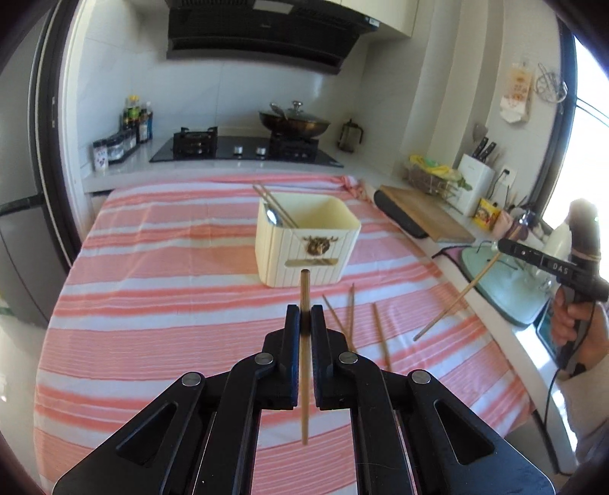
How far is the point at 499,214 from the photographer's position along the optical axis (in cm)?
73.1

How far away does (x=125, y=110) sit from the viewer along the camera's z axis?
0.703 metres

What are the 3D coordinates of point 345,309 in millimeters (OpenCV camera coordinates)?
(75, 100, 399)

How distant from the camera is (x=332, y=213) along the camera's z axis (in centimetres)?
46.8

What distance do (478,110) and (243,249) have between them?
1121 millimetres

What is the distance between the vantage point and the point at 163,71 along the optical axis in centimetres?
75.5

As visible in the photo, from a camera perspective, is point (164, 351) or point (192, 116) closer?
point (164, 351)

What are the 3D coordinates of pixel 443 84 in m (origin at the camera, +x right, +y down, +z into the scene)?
(0.660, -0.786, 0.741)

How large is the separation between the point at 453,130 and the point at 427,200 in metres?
0.433

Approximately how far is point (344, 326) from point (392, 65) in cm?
120.7

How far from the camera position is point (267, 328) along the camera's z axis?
0.341 metres

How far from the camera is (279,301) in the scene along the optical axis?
0.387m

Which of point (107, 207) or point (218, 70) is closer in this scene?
point (107, 207)

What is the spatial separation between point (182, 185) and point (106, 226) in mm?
262

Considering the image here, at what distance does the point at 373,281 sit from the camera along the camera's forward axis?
0.472 metres

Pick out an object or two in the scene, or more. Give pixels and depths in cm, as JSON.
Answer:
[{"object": "pink-and-white striped cloth", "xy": [171, 343], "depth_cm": 27.9}, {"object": "holder", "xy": [305, 244], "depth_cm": 36.3}]

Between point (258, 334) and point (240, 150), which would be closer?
point (258, 334)

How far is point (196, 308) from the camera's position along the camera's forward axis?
0.338 metres
